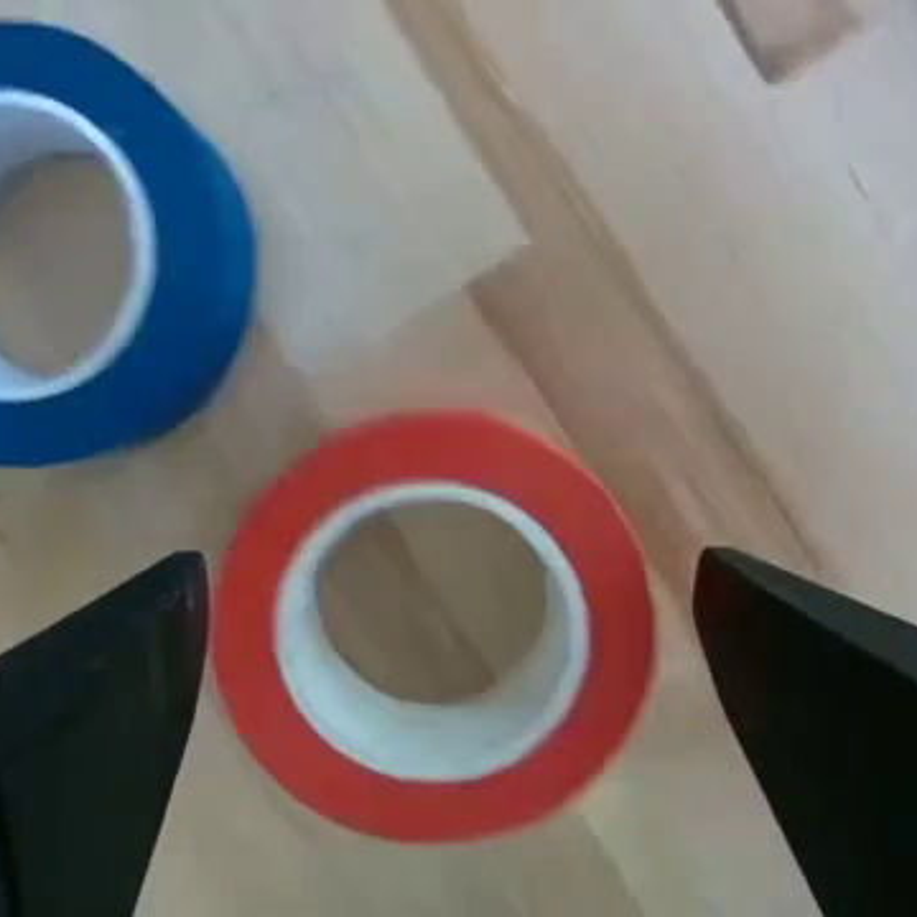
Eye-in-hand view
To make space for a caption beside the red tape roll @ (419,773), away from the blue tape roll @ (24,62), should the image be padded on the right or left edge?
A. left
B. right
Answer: B. right
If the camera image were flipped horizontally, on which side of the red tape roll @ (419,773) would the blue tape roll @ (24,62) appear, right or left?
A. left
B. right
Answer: B. right
